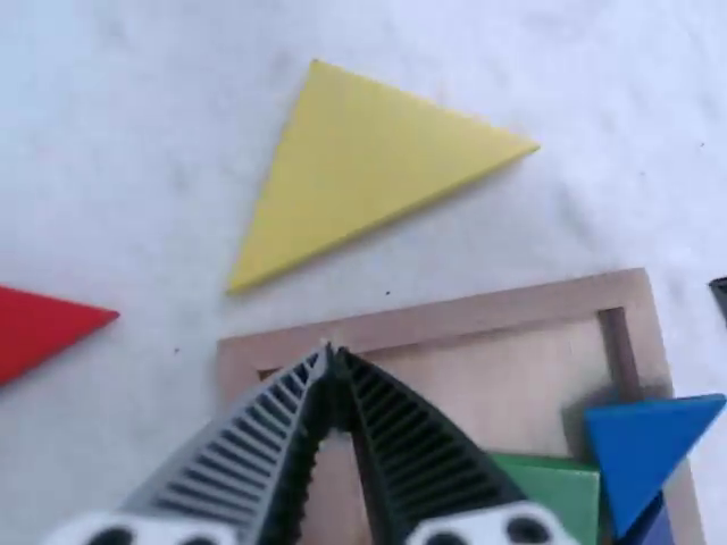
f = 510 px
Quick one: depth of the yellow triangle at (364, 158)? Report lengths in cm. ~13.9 cm.
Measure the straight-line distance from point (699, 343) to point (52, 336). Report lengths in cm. ~18.0 cm.
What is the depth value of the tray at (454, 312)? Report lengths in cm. ~14.0 cm.
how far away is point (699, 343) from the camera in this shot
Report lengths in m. ~0.154 m.
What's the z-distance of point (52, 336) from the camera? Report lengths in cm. ~13.0 cm.
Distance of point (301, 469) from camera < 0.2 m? Yes.
